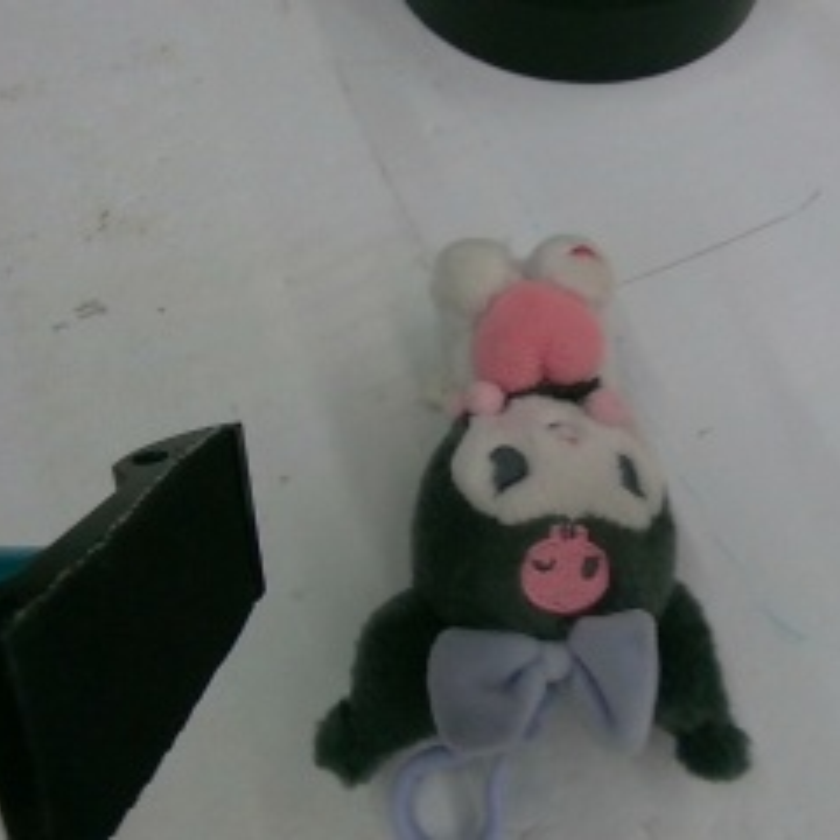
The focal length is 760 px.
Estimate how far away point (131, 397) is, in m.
0.217
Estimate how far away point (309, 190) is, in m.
0.248
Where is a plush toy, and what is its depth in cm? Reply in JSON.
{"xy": [547, 614], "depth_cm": 15.5}
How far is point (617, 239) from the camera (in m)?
0.247
